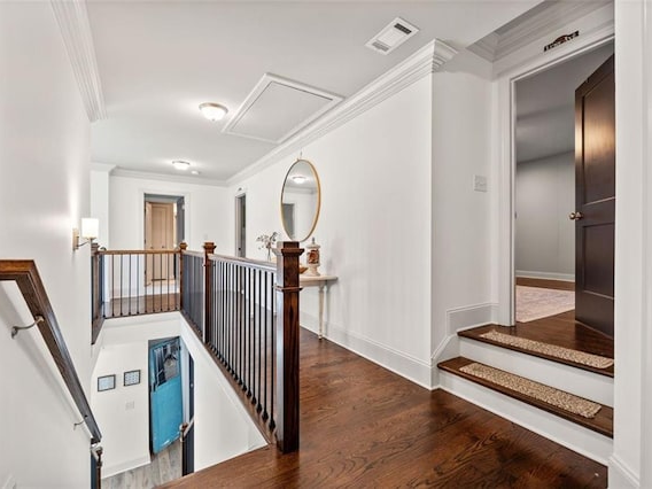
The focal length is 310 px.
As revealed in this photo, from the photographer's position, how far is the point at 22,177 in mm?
1337

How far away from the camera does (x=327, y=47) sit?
7.45 feet

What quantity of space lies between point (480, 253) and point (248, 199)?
169 inches

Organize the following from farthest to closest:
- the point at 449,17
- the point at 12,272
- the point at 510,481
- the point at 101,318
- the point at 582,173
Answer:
the point at 101,318, the point at 582,173, the point at 449,17, the point at 510,481, the point at 12,272

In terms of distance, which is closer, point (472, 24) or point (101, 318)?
point (472, 24)

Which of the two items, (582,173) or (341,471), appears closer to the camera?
(341,471)

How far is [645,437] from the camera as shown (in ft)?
3.17

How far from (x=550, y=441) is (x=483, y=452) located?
16.4 inches

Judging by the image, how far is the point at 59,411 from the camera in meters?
1.79

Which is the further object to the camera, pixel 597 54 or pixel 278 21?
pixel 597 54

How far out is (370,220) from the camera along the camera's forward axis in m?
2.93

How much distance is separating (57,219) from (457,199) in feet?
9.11

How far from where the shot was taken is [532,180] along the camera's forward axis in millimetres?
5914

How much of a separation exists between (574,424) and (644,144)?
1408 mm

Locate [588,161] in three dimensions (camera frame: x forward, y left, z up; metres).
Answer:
(2.51, -2.11, 0.67)

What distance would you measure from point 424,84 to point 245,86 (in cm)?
157

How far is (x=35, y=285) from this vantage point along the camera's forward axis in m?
1.08

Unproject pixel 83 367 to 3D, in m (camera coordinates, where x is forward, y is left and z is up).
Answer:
(2.84, 2.20, -1.11)

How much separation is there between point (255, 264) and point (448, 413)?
154cm

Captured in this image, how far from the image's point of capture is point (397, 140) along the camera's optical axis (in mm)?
2622

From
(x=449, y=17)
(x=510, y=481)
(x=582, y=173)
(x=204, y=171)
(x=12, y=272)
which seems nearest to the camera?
(x=12, y=272)

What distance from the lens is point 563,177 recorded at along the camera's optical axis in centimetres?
548

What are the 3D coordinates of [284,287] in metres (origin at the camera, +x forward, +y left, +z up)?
(1.62, 0.22, -0.22)
